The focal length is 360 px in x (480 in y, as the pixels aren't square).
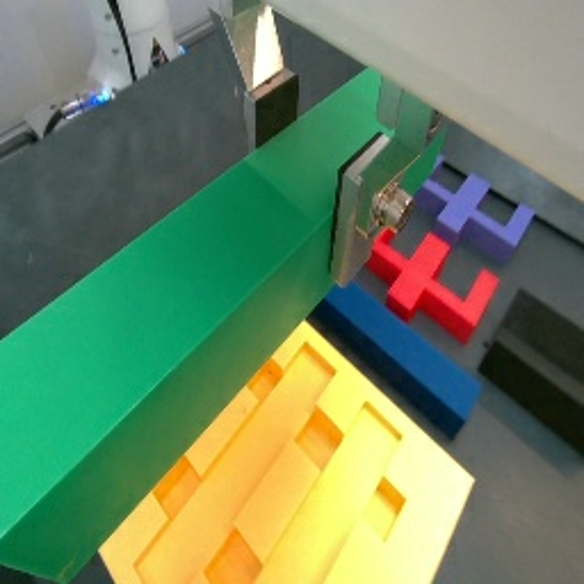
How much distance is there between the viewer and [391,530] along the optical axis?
11.62 inches

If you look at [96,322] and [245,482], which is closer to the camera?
[96,322]

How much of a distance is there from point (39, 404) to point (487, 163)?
0.608m

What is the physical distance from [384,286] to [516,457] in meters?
0.197

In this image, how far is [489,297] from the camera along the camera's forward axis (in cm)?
41.2

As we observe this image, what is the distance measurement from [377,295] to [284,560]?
0.263m

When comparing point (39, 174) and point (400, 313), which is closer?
point (39, 174)

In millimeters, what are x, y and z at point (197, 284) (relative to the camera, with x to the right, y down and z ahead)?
(-25, -2, 103)

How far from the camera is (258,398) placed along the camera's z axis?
35.2 centimetres

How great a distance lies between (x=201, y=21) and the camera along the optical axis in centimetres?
88.7

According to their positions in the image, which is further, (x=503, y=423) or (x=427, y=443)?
(x=503, y=423)

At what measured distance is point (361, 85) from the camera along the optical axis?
0.516 feet

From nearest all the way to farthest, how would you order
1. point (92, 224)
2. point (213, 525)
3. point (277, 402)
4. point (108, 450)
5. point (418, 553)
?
point (108, 450)
point (418, 553)
point (213, 525)
point (277, 402)
point (92, 224)

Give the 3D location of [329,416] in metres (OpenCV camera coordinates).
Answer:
(0.040, 0.082, 0.320)

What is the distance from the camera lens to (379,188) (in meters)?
0.102

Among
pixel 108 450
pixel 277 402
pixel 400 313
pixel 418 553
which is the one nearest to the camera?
pixel 108 450

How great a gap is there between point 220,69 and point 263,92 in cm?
36.8

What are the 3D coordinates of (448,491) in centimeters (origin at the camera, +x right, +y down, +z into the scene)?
(13.3, 12.0, 28.8)

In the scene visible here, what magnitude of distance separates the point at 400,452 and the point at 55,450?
0.280 m

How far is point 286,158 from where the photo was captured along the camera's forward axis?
130mm

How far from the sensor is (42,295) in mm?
341

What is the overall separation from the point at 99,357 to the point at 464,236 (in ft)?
1.670

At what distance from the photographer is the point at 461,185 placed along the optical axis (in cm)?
55.3
